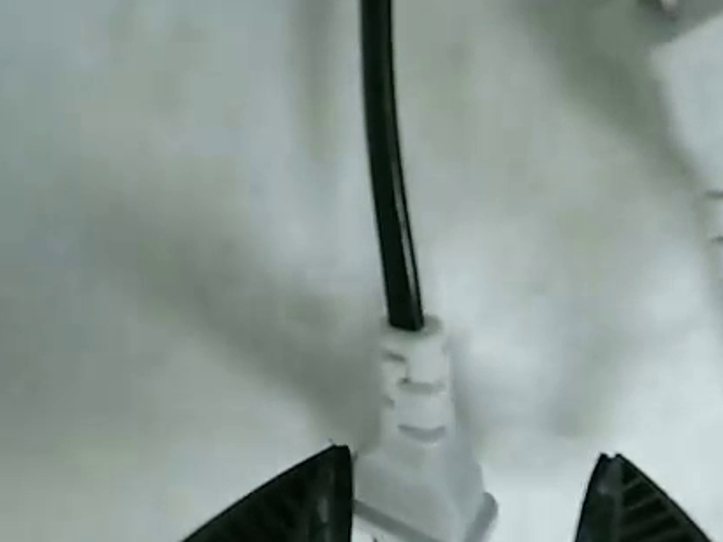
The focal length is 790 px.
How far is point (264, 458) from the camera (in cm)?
13.0
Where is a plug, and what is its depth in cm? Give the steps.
Location: (423, 502)
Edge pixels: (354, 480), (469, 445)
Size in pixels = √((469 − 354)² + (480 − 445)²) = 120 px
True size ≈ 2.0 cm
Depth = focal length × true size / size in pixels = 790 × 2.0 / 120 = 13.2 cm
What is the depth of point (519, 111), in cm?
9.8
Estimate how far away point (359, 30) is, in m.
0.09
